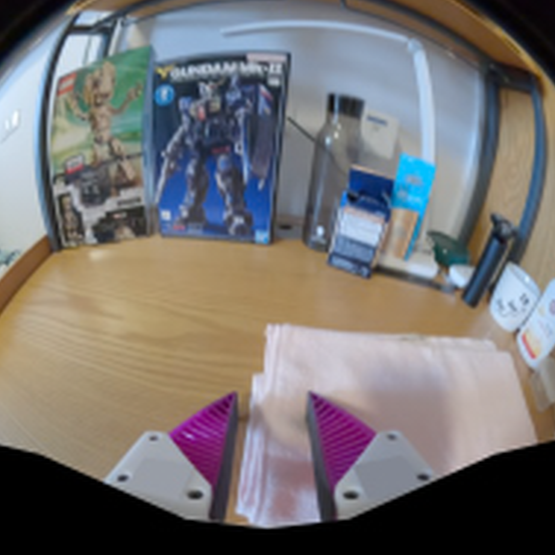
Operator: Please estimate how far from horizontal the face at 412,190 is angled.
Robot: roughly 90 deg
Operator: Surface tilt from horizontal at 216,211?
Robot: roughly 88 deg
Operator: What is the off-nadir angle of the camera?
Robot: roughly 55 deg
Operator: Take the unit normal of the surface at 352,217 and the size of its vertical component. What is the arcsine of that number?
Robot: roughly 1 deg
